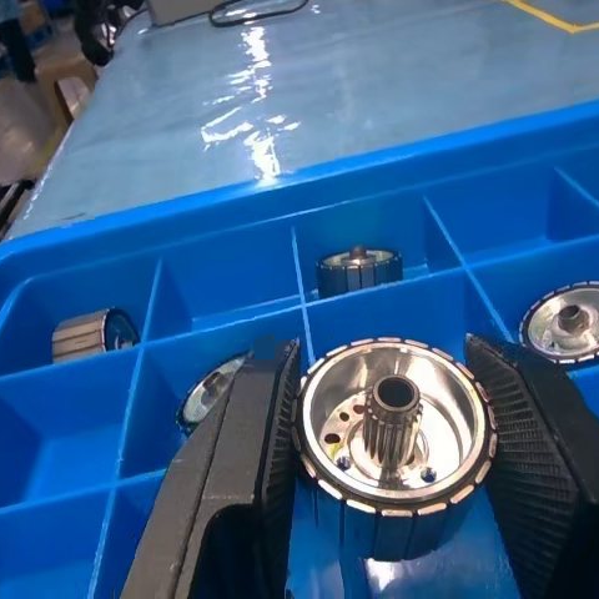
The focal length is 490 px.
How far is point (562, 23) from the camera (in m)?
0.456
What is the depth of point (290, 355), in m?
0.094
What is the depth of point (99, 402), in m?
0.175
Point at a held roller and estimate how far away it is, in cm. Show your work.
Location: (392, 424)
Edges: (367, 339), (429, 551)
Size in pixels = sqrt((429 - 367)^2 + (551 - 339)^2) = 221 px
Real size ≈ 3.8 cm
Distance from the camera = focal length * real size / size in pixels = 490 * 3.8 / 221 = 8.4 cm
